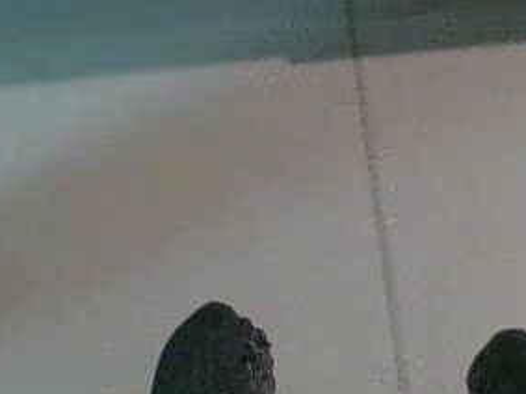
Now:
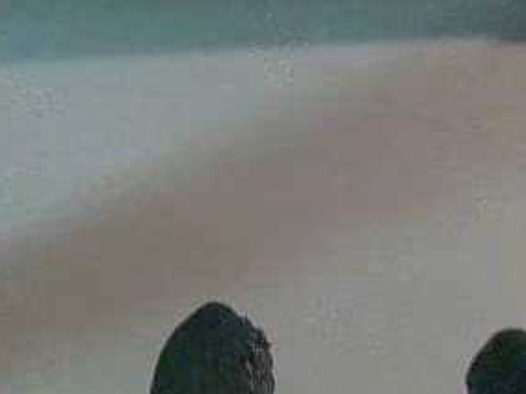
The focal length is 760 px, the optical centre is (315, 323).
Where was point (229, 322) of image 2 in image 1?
on the gripper
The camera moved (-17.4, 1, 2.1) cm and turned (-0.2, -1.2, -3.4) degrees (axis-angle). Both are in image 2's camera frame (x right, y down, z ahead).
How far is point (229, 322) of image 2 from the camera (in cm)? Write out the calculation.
In image 1: it moves with the camera, so can't triangulate
Estimated depth ≈ 10.9 cm
